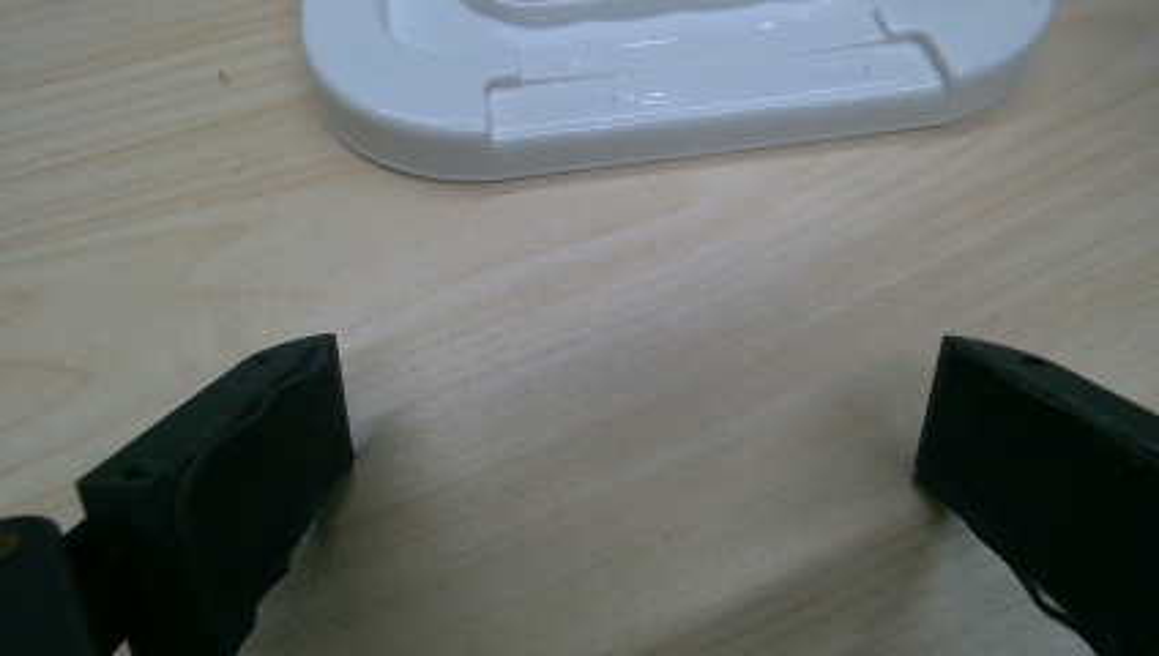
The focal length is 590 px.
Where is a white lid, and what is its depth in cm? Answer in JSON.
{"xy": [479, 88], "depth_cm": 11.7}
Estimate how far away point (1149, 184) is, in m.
0.122
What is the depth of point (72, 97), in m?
0.135
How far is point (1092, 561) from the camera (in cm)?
6.4
